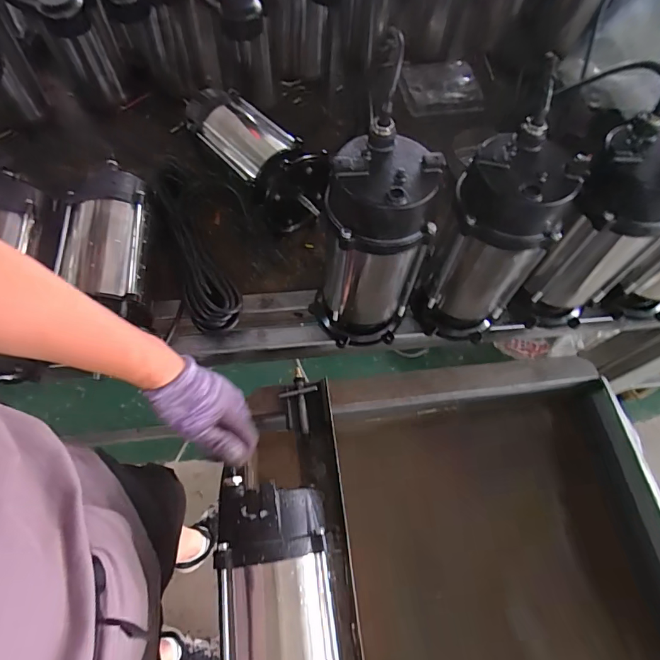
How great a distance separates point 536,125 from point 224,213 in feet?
1.67

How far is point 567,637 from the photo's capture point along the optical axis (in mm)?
626

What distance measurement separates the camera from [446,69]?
95.0 cm

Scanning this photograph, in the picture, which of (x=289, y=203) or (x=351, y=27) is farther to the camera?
(x=351, y=27)

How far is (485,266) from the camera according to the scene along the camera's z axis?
53.6cm

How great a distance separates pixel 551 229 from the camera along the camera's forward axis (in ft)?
1.55

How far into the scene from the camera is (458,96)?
92.3 cm

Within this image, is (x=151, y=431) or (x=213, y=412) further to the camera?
(x=151, y=431)

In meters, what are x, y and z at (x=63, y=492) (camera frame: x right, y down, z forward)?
(-0.214, 0.131, 0.337)

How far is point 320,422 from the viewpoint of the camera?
57.3 cm

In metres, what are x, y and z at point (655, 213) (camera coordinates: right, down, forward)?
(0.364, -0.131, 0.469)

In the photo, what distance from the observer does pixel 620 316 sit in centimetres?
69.6

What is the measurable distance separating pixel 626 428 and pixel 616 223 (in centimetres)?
32.9

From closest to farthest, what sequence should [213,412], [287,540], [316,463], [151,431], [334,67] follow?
[287,540], [213,412], [316,463], [334,67], [151,431]

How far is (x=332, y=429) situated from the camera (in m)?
0.57

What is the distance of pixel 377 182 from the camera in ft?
1.37

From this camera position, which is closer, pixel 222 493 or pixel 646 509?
pixel 222 493

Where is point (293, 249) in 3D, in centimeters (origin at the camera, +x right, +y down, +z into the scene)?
(-6.5, -14.1, 73.5)

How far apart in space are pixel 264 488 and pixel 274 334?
0.889 ft

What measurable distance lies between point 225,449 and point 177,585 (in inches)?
38.11

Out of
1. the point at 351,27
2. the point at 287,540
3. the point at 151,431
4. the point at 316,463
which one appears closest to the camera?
the point at 287,540

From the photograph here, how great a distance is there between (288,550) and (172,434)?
0.91 m

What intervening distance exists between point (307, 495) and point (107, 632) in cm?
19.9
